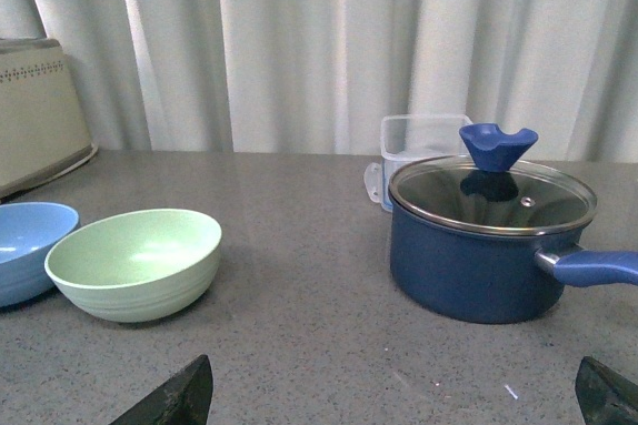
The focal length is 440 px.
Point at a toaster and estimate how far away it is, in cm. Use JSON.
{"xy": [41, 134], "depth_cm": 64.4}
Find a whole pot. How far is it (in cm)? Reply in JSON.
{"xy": [486, 252], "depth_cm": 32.3}
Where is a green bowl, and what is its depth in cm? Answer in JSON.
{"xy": [138, 265], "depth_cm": 42.1}
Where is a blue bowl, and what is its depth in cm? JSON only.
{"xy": [27, 226], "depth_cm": 44.3}
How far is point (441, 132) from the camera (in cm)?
72.3
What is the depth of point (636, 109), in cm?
71.7
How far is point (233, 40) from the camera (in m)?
0.682
